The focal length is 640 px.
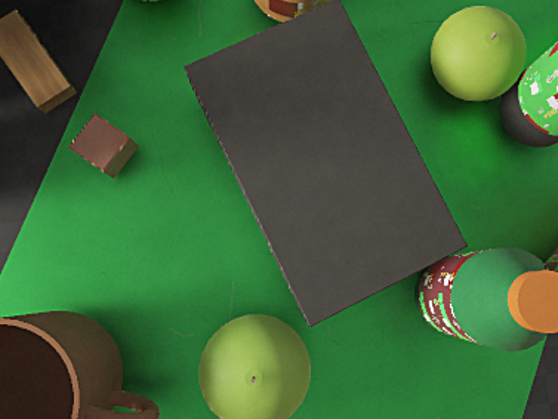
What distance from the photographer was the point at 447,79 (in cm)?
44.8

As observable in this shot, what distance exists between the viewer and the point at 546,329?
30.0 centimetres

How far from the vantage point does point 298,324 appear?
1.532ft

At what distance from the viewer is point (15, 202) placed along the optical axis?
47.7 centimetres

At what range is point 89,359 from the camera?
15.63 inches

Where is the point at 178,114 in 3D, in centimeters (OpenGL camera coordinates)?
(-7.5, 7.1, -48.4)

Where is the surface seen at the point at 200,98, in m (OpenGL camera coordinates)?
(-0.051, 0.072, -0.417)

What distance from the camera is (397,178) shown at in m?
0.41

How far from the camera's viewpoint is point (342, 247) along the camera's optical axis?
1.333 feet

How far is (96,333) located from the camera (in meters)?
0.44

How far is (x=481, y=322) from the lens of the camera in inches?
13.36
